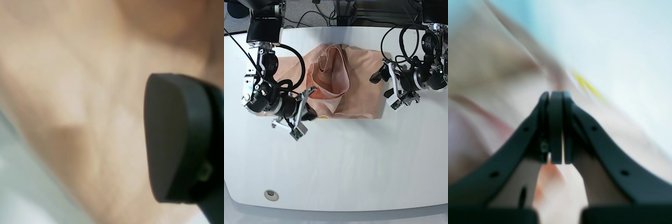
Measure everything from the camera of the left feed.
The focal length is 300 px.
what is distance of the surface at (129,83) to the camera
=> Maybe 15.4 cm.
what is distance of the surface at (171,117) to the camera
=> Maybe 8.5 cm.
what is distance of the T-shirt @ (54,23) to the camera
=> Maybe 14.2 cm.
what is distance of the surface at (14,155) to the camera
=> Maybe 15.6 cm.
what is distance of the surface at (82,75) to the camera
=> Maybe 14.4 cm.
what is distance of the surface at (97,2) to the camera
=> Maybe 15.5 cm.
